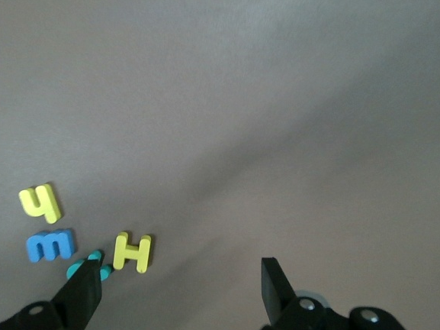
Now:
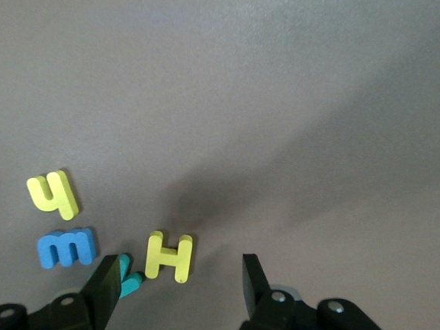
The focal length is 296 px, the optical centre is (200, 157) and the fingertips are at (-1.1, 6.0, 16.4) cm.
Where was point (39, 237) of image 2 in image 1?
[28, 237]
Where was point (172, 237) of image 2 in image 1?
[135, 236]
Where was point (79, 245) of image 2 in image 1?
[61, 243]
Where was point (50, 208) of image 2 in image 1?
[38, 214]
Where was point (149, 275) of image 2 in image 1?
[117, 267]
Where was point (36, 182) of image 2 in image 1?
[27, 193]
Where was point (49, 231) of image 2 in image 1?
[37, 231]
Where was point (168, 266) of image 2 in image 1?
[131, 259]
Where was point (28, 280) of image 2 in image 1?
[17, 272]
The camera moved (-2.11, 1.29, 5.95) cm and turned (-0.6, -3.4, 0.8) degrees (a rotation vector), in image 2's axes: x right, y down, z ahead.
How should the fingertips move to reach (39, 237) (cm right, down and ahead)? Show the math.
Match in image 1: (28, 237)
Lens distortion: small
With the camera's turn undone = (28, 237) rotated by (0.6, 3.4, -0.8) degrees = (52, 233)
Parallax in x = 52 − 39 = 13 px
Pixels from centre = 52 − 200 = -148 px
Depth = (focal length × move right − pixels from centre × move ahead) / parallax = (296 × (-2.11) − (-148) × 5.95) / 13 = (-624.56 − (-880.6)) / 13 = 256.04 / 13 = 19.7 cm
Right of the camera ≈ -10.9 cm
Down from the camera ≈ 5.4 cm
Offset = (right, down, depth) − fingertips = (-10.9, 5.4, 19.7) − (-1.1, 6.0, 16.4) = (-9.8, -0.6, 3.3) cm
If I closed now, would that point be between the fingertips? no
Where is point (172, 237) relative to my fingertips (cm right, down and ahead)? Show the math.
Match in image 1: (135, 236)
Lens distortion: small
With the camera's turn undone = (135, 236) rotated by (0.6, 3.4, -0.8) degrees = (154, 233)
Parallax in x = 154 − 172 = -18 px
Pixels from centre = 154 − 200 = -46 px
Depth = (focal length × move right − pixels from centre × move ahead) / parallax = (296 × (-2.11) − (-46) × 5.95) / (-18) = (-624.56 − (-273.7)) / (-18) = -350.86 / (-18) = 19.5 cm
Right of the camera = (x − centre x) × depth / focal length = (172 − 200) × 19.5 / 296 = -1.8 cm
Down from the camera = (y − centre y) × depth / focal length = (237 − 157) × 19.5 / 296 = 5.3 cm
Offset = (right, down, depth) − fingertips = (-1.8, 5.3, 19.5) − (-1.1, 6.0, 16.4) = (-0.7, -0.7, 3.1) cm
If I closed now, would that point be between the fingertips? no
